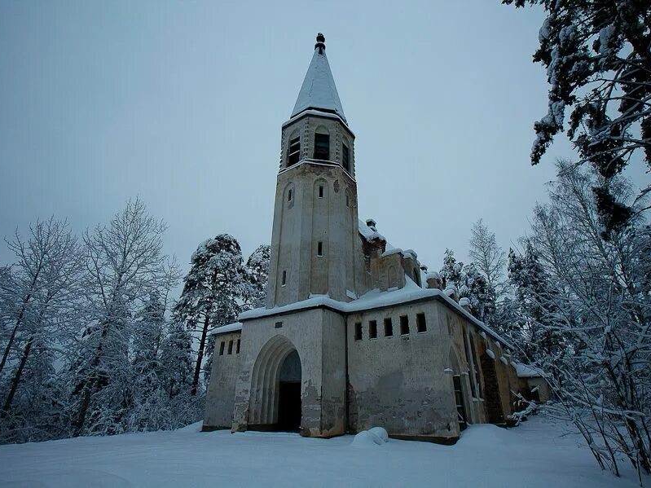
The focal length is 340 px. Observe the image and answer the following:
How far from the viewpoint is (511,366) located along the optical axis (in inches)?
891

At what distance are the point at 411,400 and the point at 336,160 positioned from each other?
1301 centimetres

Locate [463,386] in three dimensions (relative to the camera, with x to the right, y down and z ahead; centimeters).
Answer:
(591, 610, 1441)

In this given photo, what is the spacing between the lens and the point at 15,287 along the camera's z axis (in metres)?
14.0

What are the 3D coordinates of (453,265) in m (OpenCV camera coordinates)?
(11.60, 1.99, 30.44)

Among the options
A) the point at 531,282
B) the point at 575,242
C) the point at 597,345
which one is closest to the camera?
the point at 597,345

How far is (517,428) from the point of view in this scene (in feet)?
52.4

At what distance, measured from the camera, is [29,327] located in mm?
13876

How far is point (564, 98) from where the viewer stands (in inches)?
257

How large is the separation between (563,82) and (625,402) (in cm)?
564

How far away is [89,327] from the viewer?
1616 centimetres

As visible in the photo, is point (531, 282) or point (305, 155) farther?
point (531, 282)

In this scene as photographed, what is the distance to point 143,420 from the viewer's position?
17455 millimetres

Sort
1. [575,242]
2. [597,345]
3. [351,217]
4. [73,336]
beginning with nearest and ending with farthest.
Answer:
[597,345], [575,242], [73,336], [351,217]

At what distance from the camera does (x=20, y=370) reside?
45.3 ft

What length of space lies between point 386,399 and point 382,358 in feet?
4.98

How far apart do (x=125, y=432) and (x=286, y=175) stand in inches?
587

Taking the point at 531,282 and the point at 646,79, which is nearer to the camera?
the point at 646,79

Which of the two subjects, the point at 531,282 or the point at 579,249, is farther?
the point at 531,282

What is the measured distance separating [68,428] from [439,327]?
17.3 metres

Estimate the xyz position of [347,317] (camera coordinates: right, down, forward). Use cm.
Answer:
(103, 330, 1542)

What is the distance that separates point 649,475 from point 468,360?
1106 cm

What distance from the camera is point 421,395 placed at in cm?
1227
